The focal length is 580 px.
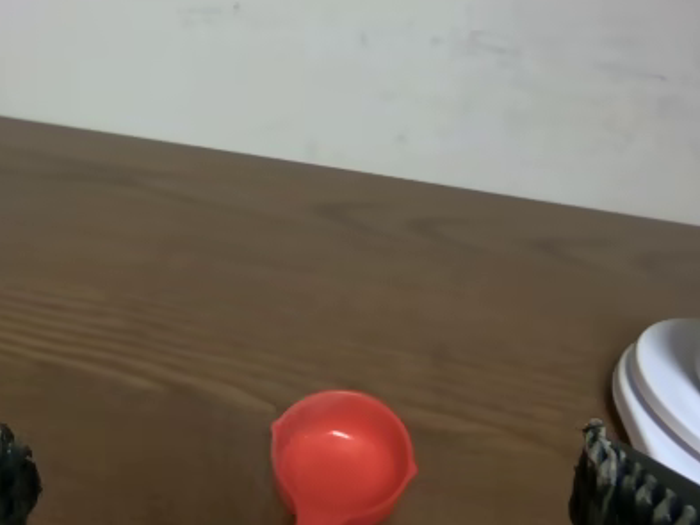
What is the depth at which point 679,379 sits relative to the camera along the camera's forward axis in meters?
0.335

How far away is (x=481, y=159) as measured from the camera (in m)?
0.611

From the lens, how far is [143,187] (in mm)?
505

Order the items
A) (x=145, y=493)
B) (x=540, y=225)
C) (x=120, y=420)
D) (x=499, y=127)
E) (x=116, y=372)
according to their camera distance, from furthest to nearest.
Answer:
(x=499, y=127) > (x=540, y=225) > (x=116, y=372) > (x=120, y=420) > (x=145, y=493)

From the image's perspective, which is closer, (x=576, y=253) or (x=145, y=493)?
(x=145, y=493)

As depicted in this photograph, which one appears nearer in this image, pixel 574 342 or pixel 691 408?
pixel 691 408

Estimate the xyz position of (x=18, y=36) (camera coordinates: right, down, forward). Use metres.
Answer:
(-0.342, -0.233, 0.570)

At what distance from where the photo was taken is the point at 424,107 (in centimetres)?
58.6

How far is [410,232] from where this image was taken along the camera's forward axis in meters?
0.507

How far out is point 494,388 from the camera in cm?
35.6

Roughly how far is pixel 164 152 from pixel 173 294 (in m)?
0.243

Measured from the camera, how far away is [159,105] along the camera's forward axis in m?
0.600

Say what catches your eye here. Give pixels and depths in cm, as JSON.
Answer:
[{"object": "white wall", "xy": [447, 52], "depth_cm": 55.8}]

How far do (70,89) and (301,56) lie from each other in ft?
0.831

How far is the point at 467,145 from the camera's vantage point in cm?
60.4

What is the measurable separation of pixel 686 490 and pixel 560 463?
0.254 metres

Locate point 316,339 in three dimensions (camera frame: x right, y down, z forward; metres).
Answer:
(-0.022, 0.049, 0.369)

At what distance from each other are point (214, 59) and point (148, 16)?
74mm
